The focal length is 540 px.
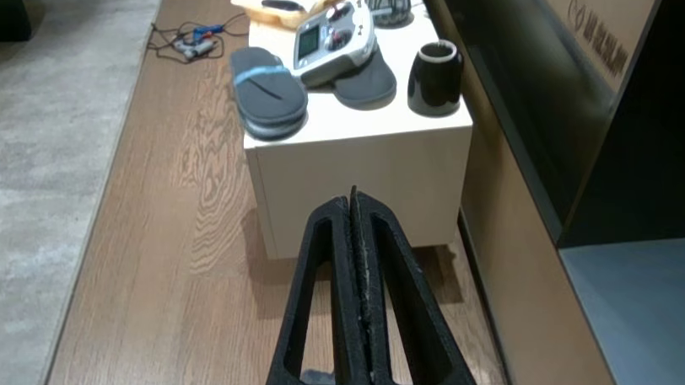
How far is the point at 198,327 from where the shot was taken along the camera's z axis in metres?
1.101

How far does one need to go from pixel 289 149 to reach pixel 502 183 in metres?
0.374

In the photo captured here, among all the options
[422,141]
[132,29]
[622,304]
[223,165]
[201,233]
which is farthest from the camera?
[132,29]

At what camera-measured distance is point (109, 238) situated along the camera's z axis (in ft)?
4.219

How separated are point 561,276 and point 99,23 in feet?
6.443

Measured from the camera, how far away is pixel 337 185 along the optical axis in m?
0.969

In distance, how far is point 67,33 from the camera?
202.6cm

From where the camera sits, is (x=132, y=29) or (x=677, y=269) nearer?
(x=677, y=269)

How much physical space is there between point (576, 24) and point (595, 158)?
0.171 meters

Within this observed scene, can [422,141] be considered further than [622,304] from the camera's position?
Yes

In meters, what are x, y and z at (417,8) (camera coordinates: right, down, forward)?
(0.156, -0.401, 1.226)

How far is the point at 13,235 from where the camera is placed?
1.300 meters

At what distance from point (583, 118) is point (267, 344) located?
2.308ft

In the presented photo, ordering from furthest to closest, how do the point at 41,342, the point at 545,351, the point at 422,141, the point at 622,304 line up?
the point at 41,342, the point at 422,141, the point at 545,351, the point at 622,304

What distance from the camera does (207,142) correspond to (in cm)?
154.0

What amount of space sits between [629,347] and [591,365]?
0.060 metres

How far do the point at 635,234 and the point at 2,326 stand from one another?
1.209 metres

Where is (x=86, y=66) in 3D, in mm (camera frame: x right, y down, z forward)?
(-896, -439, 1852)

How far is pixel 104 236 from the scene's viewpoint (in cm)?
129.6

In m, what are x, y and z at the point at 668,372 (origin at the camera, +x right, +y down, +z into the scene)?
(0.355, 0.197, 0.602)

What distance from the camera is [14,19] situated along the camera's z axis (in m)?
1.951

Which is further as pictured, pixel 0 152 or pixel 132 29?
pixel 132 29

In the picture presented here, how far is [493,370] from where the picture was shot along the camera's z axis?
1.021 meters
